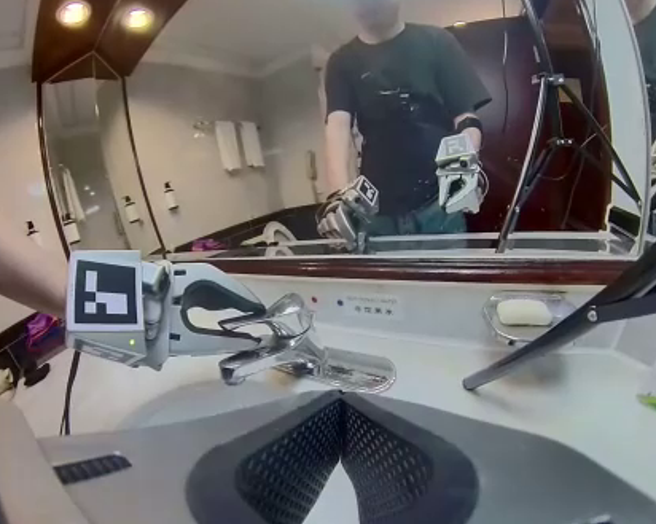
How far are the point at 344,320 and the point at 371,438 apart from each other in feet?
1.049

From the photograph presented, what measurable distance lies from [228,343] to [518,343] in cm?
30.0

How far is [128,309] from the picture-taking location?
0.546 ft

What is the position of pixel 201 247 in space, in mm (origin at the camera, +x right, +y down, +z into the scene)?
(-785, -90, 1412)

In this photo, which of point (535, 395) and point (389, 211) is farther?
point (389, 211)

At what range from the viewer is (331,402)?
0.097 metres

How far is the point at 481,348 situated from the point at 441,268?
0.130 meters

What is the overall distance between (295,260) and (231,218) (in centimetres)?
148.8

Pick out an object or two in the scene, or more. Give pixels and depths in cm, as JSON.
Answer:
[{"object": "spout", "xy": [331, 368], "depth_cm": 32.2}]

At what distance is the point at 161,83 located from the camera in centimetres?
117.2

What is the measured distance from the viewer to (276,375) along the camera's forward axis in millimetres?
337

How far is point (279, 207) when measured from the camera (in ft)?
6.888

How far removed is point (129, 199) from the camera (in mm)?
1151

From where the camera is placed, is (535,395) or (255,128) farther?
(255,128)

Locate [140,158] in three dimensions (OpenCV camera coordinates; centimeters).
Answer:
(-109.1, -59.9, 115.8)

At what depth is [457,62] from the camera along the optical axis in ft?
1.916

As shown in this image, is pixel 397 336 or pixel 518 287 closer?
pixel 518 287

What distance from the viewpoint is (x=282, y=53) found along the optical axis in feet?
5.181
